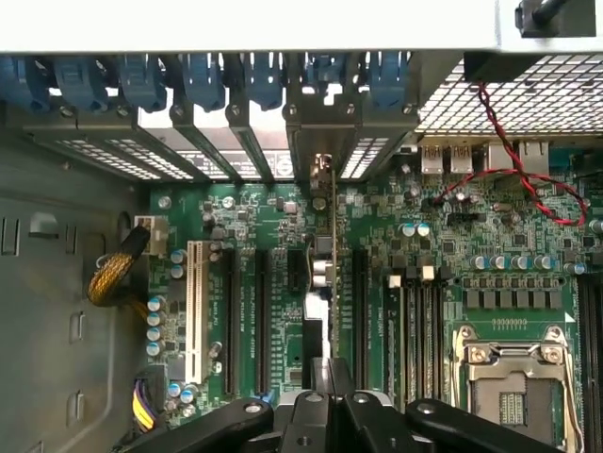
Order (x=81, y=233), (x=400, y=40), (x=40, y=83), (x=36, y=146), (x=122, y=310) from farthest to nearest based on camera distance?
1. (x=122, y=310)
2. (x=81, y=233)
3. (x=36, y=146)
4. (x=40, y=83)
5. (x=400, y=40)

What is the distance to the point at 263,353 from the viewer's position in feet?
0.769

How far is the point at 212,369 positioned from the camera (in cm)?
23.4

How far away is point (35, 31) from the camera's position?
9.1 centimetres

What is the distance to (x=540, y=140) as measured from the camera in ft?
0.686

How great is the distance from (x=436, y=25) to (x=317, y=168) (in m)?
0.101

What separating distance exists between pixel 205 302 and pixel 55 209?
0.331 ft

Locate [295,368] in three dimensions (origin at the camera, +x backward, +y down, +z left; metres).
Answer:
(-0.234, 0.087, 0.003)

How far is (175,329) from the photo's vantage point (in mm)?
236

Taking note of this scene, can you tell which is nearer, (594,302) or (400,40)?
(400,40)

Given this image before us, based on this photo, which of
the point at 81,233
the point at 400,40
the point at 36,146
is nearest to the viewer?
the point at 400,40

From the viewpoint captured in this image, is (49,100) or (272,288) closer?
(49,100)

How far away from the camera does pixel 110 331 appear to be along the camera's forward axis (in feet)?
0.681

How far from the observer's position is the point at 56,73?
4.58 inches

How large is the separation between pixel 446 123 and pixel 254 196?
0.121m

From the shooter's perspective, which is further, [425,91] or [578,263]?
[578,263]

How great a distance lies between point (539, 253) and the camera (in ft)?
0.771

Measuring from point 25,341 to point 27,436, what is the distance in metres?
0.038

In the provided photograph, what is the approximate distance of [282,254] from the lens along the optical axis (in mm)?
239

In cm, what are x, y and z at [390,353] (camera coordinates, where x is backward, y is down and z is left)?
(-23.3, 7.7, -5.7)

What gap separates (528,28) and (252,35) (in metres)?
0.068

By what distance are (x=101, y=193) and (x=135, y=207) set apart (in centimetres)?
3.8

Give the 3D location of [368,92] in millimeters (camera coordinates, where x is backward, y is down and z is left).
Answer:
(-129, -48, -24)
